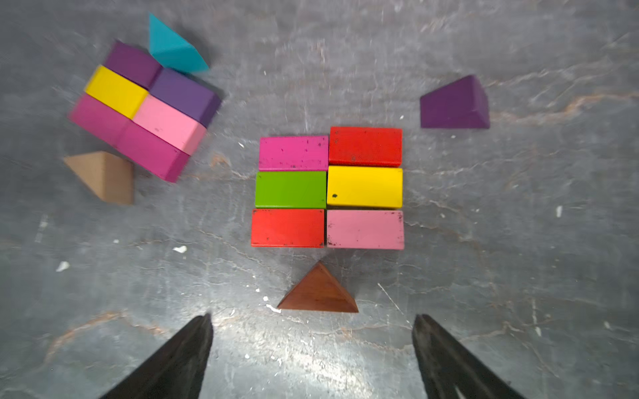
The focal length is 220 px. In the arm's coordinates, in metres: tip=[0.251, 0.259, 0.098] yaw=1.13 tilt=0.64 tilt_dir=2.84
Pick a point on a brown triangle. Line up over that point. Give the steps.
Brown triangle: at (318, 293)
Spot straight below the gripper: (323, 292)
Offset right in the image ≈ -0.003 m
Offset up in the image ≈ 0.000 m
Image right, in the arm's axes = (cos(yaw), sin(yaw)) = (cos(1.13), sin(1.13)) = (0.427, 0.904)
Image up, in the arm's axes = (-sin(yaw), cos(yaw)) = (-0.904, 0.427)
Move = offset right × image right + offset up × image up = -0.003 × (0.427, 0.904) + 0.000 × (-0.904, 0.427) = (-0.001, -0.003) m
Goal = tip + move = (0.251, 0.259) + (-0.001, -0.003) = (0.250, 0.256) m
Length of the move = √((-0.001)² + (-0.003)²) = 0.003 m
Lined up before moving (within 0.02 m)? 0.003 < 0.02, so yes
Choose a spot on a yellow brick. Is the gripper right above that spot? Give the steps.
Yellow brick: at (360, 186)
Spot straight below the gripper: (323, 292)
Offset right in the image ≈ 0.029 m
Offset up in the image ≈ 0.074 m
Image right, in the arm's axes = (cos(yaw), sin(yaw)) = (cos(1.13), sin(1.13)) = (0.427, 0.904)
Image up, in the arm's axes = (-sin(yaw), cos(yaw)) = (-0.904, 0.427)
Move = offset right × image right + offset up × image up = 0.029 × (0.427, 0.904) + 0.074 × (-0.904, 0.427) = (-0.055, 0.058) m
Goal = tip + move = (0.251, 0.259) + (-0.055, 0.058) = (0.196, 0.317) m
Length of the move = √((-0.055)² + 0.058²) = 0.080 m
Lined up (within 0.02 m)? 0.080 ≥ 0.02, so no
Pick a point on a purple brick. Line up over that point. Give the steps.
Purple brick: at (453, 107)
Spot straight below the gripper: (323, 292)
Offset right in the image ≈ 0.105 m
Offset up in the image ≈ 0.134 m
Image right, in the arm's axes = (cos(yaw), sin(yaw)) = (cos(1.13), sin(1.13)) = (0.427, 0.904)
Image up, in the arm's axes = (-sin(yaw), cos(yaw)) = (-0.904, 0.427)
Move = offset right × image right + offset up × image up = 0.105 × (0.427, 0.904) + 0.134 × (-0.904, 0.427) = (-0.076, 0.152) m
Goal = tip + move = (0.251, 0.259) + (-0.076, 0.152) = (0.175, 0.411) m
Length of the move = √((-0.076)² + 0.152²) = 0.170 m
Lined up before moving (within 0.02 m)? 0.170 ≥ 0.02, so no
